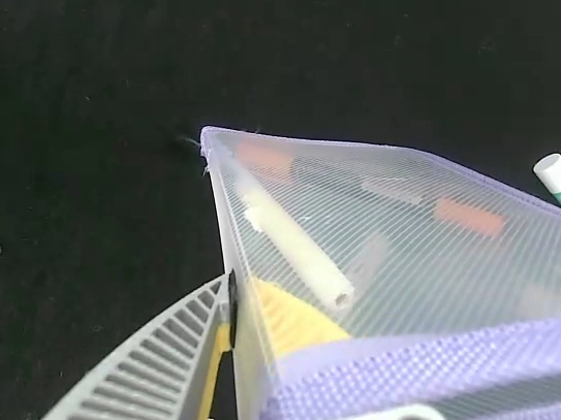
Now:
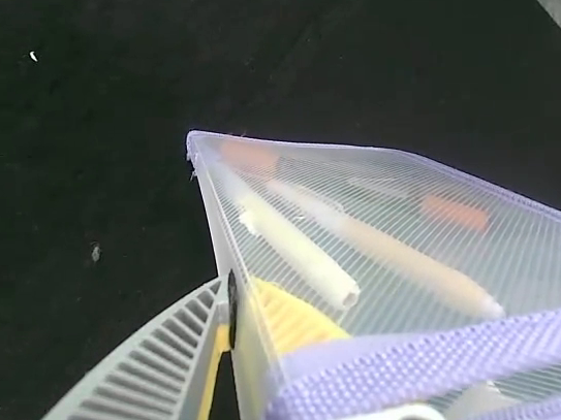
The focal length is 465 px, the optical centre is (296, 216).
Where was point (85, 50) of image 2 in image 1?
out of view
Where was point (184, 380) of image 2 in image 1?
on the gripper
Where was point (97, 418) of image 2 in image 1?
on the gripper
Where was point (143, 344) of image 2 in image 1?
on the gripper
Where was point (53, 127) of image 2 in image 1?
out of view
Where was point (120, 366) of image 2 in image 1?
on the gripper
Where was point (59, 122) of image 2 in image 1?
out of view
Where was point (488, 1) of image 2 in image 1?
out of view
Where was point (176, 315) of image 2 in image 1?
on the gripper
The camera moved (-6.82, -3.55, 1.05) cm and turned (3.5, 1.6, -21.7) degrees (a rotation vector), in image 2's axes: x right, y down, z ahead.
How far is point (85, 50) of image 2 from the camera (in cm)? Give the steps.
In image 1: out of view, so can't triangulate
Estimated depth ≈ 30.1 cm
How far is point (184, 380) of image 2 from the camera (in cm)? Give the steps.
In image 1: it moves with the camera, so can't triangulate
Estimated depth ≈ 9.5 cm
